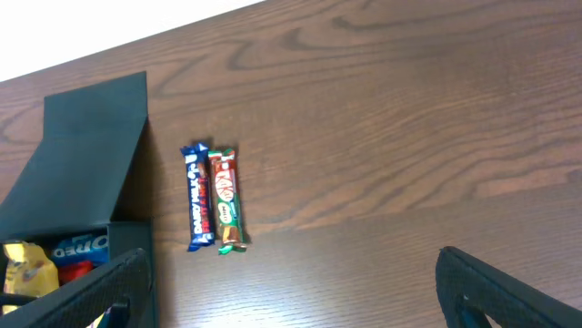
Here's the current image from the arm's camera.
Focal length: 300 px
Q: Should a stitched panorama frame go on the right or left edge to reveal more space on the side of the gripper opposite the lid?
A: Right.
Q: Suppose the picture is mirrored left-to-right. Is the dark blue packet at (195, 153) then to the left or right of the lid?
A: Left.
